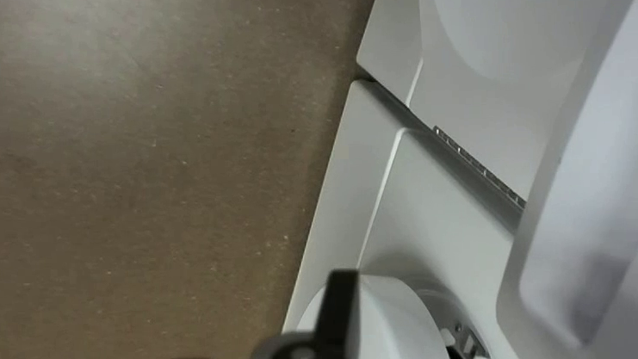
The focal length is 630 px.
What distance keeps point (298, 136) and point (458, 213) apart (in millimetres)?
400

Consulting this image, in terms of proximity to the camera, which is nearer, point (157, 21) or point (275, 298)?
point (157, 21)

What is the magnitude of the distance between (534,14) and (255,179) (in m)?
0.56

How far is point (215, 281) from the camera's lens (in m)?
0.89

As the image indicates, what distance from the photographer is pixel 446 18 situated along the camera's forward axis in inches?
17.30

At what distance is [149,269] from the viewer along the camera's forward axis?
87.3 centimetres

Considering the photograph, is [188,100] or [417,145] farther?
[188,100]

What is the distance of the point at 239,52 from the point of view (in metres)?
0.79

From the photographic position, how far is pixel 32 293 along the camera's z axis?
2.823 feet

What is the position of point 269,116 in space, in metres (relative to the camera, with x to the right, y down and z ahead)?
(-0.061, -0.079, 0.823)

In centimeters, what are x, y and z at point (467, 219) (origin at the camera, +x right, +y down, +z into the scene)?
(10.8, 2.9, 45.1)

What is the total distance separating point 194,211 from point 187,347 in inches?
8.30

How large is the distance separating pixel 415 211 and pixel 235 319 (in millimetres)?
459

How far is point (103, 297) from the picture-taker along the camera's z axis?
878 millimetres

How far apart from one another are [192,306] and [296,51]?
1.244 feet

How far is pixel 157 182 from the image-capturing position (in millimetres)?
833

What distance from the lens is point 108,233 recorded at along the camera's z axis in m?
0.85

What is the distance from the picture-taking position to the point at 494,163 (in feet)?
1.23

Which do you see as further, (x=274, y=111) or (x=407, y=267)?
(x=274, y=111)

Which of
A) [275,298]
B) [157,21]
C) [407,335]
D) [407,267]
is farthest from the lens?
[275,298]

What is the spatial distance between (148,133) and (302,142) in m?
0.19

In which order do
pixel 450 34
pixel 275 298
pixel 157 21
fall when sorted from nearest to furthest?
pixel 450 34
pixel 157 21
pixel 275 298

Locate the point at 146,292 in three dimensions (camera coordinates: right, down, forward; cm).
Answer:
(-22.8, 15.3, 88.3)
